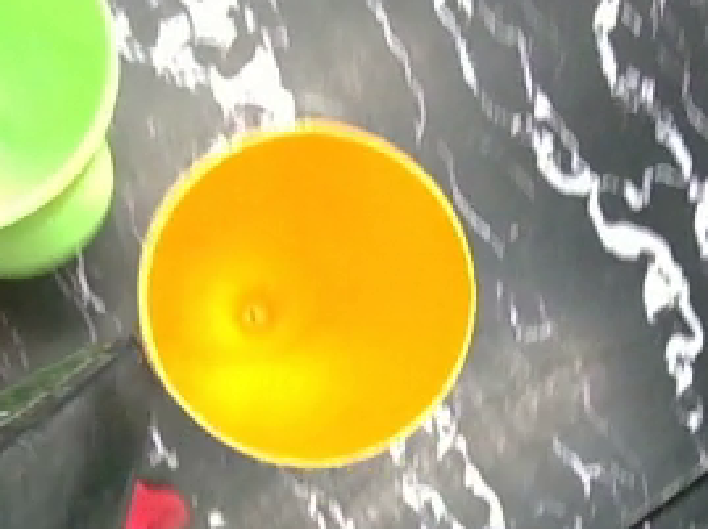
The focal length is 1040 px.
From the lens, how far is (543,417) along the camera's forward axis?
1.437ft

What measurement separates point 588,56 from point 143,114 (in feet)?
0.643

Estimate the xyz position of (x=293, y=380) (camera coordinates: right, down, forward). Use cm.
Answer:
(-1.8, 3.7, 33.1)

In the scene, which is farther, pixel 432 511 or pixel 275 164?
pixel 432 511

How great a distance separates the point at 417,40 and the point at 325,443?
22.7 cm

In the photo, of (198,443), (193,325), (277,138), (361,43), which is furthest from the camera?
(361,43)

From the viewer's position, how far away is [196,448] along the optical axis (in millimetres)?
408

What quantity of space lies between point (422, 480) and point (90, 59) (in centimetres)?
23.5

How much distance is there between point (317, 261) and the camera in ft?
1.077

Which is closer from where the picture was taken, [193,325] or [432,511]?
[193,325]

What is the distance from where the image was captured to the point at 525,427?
17.16 inches

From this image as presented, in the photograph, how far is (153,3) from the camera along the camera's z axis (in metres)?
0.421

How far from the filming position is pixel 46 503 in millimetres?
119

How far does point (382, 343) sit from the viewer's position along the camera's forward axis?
0.307m

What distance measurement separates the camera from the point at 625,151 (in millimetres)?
457

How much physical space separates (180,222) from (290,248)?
0.220ft

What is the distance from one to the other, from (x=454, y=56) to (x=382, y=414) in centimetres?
21.6

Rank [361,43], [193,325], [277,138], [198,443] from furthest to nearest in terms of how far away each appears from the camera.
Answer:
[361,43] → [198,443] → [193,325] → [277,138]

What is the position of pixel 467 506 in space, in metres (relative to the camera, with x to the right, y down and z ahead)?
(0.047, 0.100, 0.428)

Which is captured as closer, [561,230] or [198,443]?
[198,443]

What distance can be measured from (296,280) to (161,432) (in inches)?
4.09

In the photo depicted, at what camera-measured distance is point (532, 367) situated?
439mm

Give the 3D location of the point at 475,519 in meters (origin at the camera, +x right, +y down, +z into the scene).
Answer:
(0.051, 0.106, 0.428)
